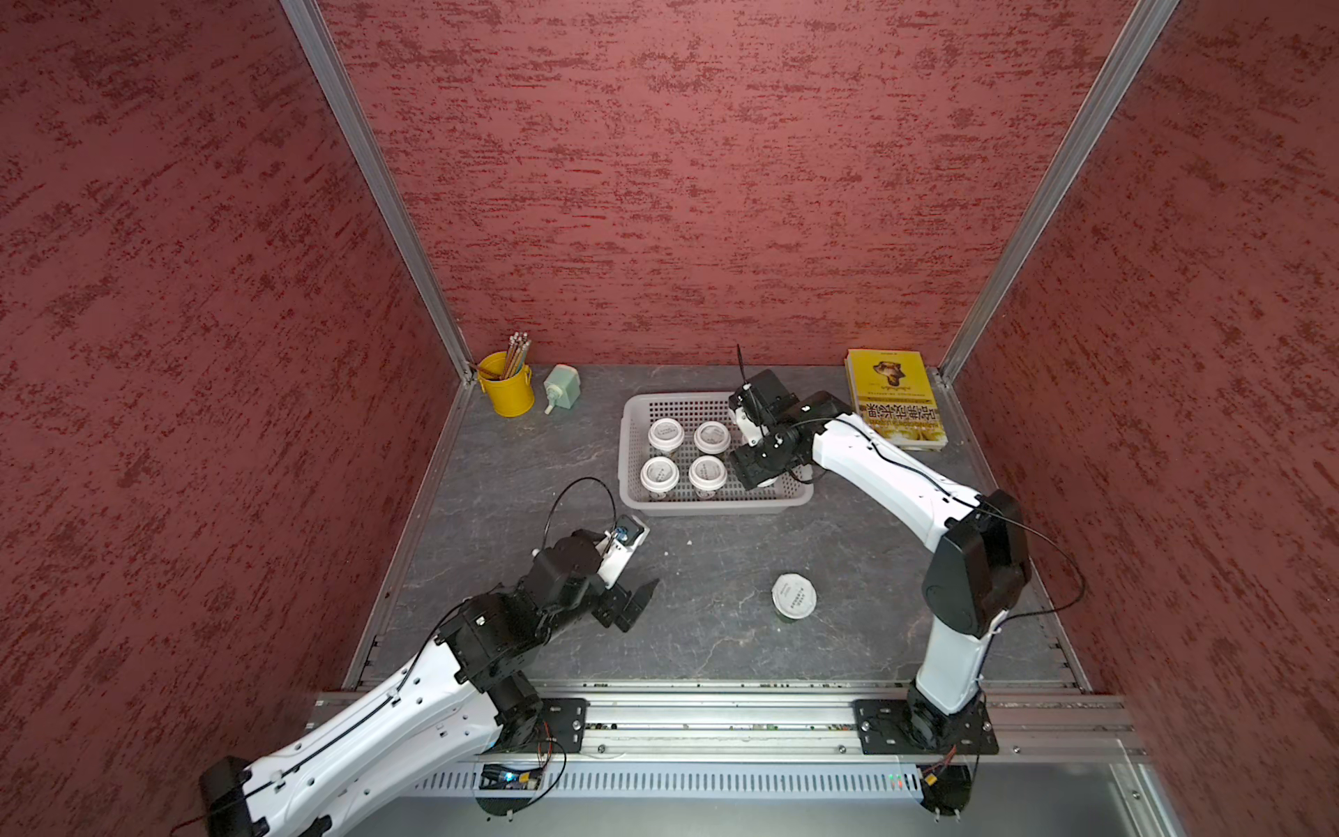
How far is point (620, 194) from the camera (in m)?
0.926
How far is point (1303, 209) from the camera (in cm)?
55.5
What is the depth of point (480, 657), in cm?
50.4
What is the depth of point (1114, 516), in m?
0.795
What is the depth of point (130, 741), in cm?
51.4
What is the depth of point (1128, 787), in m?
0.723
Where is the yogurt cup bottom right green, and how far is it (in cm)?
(793, 595), 82.3 cm
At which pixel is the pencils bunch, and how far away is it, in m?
(517, 347), 1.042 m
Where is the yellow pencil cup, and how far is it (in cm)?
(512, 396), 110.5 cm
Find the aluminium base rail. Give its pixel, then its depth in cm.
(725, 721), 76.8 cm
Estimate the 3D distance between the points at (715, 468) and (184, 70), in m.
0.876
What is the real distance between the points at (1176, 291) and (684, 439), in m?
0.779
